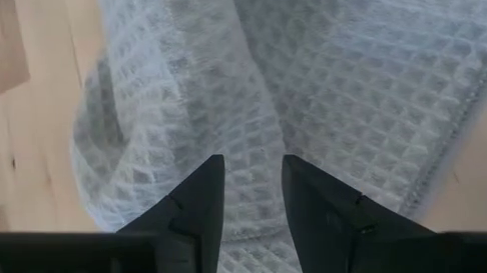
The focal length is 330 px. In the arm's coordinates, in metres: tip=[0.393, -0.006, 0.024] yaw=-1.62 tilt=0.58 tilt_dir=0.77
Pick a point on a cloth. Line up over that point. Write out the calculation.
Cloth: at (311, 42)
Going straight down, the gripper lands at: (266, 161)
Error right in the picture: about 0.014 m
Error up in the picture: about 0.048 m
Picture right, in the arm's axes = (cos(yaw), sin(yaw)) = (cos(-1.62), sin(-1.62)) = (-0.049, -0.999)
Picture up, in the arm's axes = (-sin(yaw), cos(yaw)) = (0.999, -0.049)
Move = error right * picture right + error up * picture up = 0.014 * (-0.049, -0.999) + 0.048 * (0.999, -0.049) = (0.047, -0.016) m
Target = tip + move = (0.393, -0.006) + (0.047, -0.016) = (0.440, -0.022) m
Distance to move = sqrt(0.047^2 + (-0.016)^2) = 0.050 m
Lined up before the move (within 0.02 m)? 0.050 >= 0.02, so no
